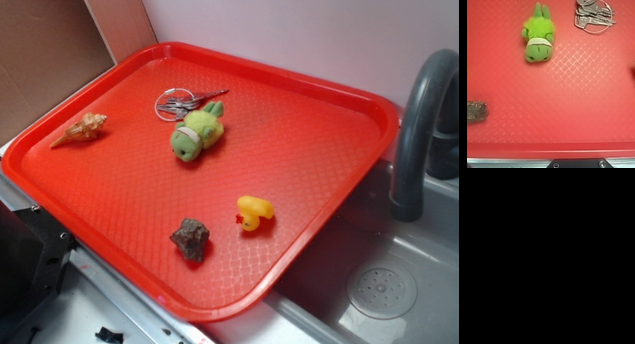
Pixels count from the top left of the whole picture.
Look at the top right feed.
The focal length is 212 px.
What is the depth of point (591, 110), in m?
0.284
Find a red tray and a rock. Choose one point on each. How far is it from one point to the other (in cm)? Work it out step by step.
Red tray: pixel (560, 137), depth ≈ 28.0 cm
Rock: pixel (473, 112), depth ≈ 26.1 cm
Offset in the image plane ≈ 11.4 cm
Depth offset = 28.0 - 26.1 = 1.9 cm
Total distance = sqrt(offset in the image plane^2 + depth offset^2) = sqrt(11.4^2 + 1.9^2) = 11.6 cm
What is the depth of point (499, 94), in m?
0.286
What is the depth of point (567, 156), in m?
0.265
